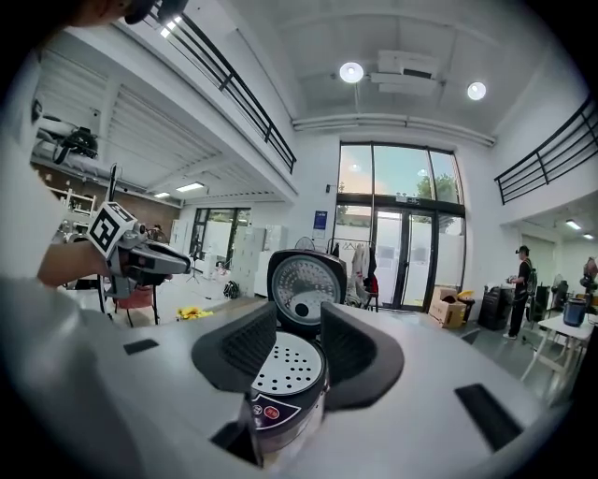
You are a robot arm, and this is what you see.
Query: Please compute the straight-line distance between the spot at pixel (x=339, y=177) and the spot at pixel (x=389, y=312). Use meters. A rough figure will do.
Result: 3.63 meters
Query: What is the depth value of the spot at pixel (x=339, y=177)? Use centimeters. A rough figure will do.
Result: 363 centimeters
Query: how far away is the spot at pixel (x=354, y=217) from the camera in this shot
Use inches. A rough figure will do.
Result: 134 inches
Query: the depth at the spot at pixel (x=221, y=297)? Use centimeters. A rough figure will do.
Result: 299 centimeters
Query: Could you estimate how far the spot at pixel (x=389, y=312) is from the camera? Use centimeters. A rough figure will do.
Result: 275 centimeters
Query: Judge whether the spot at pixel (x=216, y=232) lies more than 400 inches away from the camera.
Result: no
